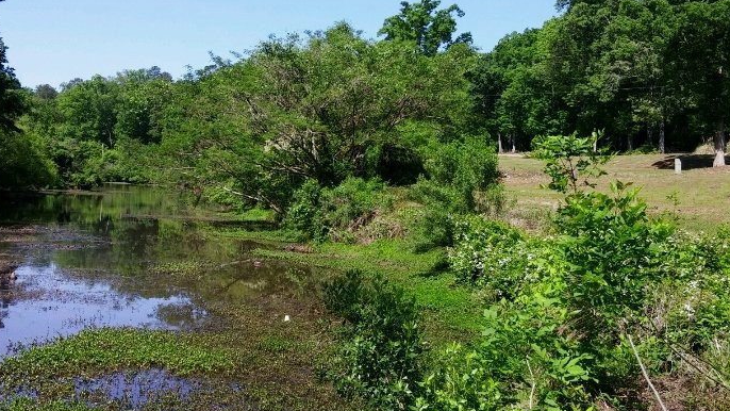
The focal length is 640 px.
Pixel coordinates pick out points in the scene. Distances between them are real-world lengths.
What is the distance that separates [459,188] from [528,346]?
45.5ft

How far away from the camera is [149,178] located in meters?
35.1

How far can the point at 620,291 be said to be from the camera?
17.4ft

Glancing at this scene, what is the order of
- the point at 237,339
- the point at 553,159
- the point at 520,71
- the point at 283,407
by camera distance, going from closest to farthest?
the point at 553,159, the point at 283,407, the point at 237,339, the point at 520,71

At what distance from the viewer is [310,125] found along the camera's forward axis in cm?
2776

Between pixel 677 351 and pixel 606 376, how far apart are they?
2.67ft

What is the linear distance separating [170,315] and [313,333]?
3.75m

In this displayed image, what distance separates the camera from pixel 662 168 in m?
37.2

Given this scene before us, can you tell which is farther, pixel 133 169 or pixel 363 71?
pixel 133 169

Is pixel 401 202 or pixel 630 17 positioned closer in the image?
pixel 401 202

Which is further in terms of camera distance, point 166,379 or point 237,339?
point 237,339

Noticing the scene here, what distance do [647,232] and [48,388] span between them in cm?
865

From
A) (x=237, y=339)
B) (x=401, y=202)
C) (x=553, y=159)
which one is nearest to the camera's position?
(x=553, y=159)

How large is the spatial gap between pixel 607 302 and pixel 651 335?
2.31 m

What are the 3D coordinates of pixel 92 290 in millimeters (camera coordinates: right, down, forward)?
(-7431, 2299, 17429)

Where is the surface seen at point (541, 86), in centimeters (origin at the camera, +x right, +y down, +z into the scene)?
(1656, -1118, 6058)

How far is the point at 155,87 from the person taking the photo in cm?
4786

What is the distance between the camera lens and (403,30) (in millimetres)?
58625

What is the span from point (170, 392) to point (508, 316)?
5937mm

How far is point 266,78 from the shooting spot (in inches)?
1121

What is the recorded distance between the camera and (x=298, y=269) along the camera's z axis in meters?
20.9

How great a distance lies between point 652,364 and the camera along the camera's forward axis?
713cm

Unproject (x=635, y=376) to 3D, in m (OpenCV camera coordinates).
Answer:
(3.15, 1.99, 7.53)
